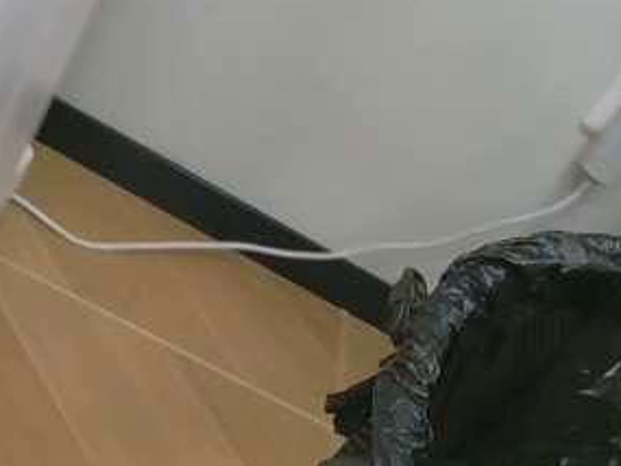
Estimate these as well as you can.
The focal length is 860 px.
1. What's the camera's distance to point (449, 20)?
90.8 centimeters
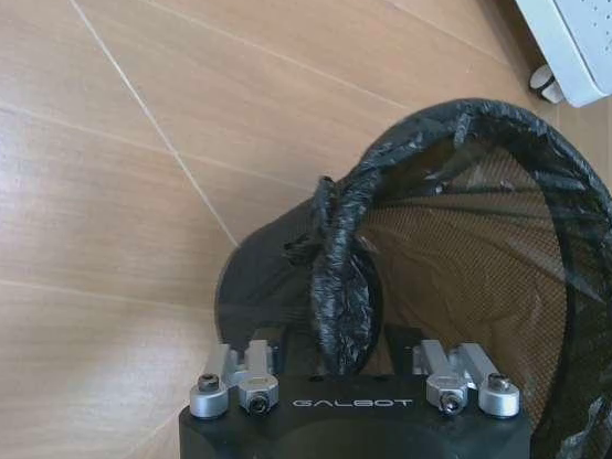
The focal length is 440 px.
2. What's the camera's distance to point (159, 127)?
43.3 centimeters
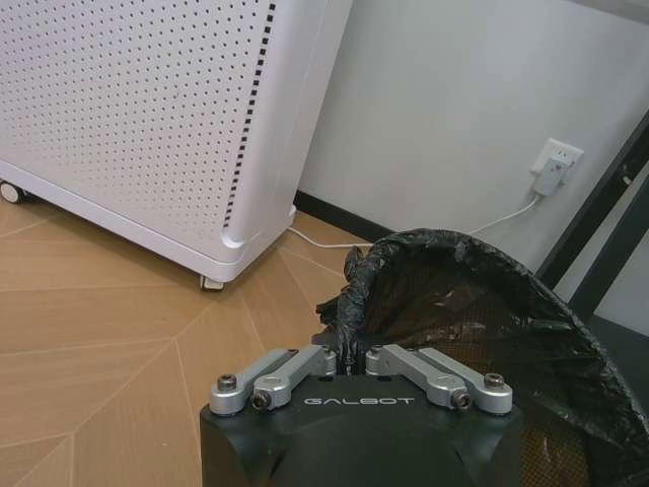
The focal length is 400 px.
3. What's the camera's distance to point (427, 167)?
103.7 centimeters
